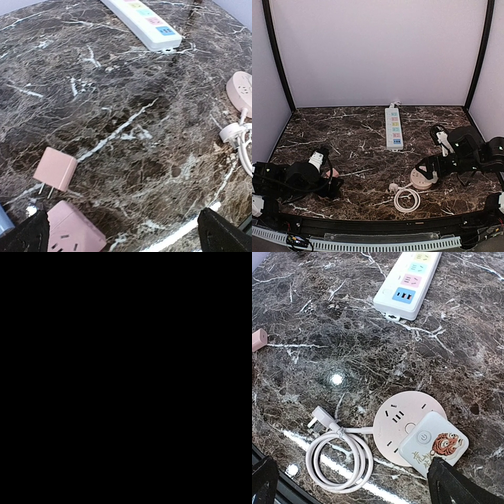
How far off are the gripper fingertips from the white tiger-print adapter located at (434,443), in m?
=> 0.097
from the fingertips, is the white plug located at (318,419) under 0.3 metres away
(yes/no)
=> yes
Hey, is the round pink socket located at (400,420) within 0.07 metres of your fingertips right now? (yes/no)
=> no
